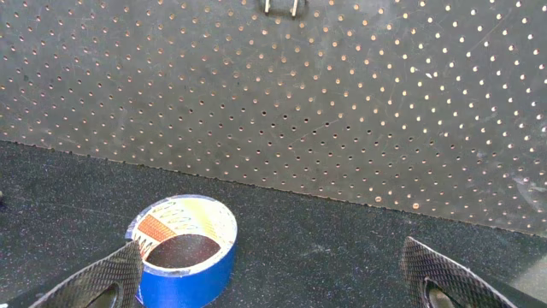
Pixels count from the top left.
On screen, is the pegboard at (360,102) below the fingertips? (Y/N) N
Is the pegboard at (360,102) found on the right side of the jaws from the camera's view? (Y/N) Y
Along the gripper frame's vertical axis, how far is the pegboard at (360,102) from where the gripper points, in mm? down: 22 mm
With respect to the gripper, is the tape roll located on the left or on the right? left
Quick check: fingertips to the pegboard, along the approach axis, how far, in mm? about 237 mm
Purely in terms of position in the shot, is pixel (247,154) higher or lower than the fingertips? higher
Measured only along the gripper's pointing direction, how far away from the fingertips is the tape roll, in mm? about 58 mm
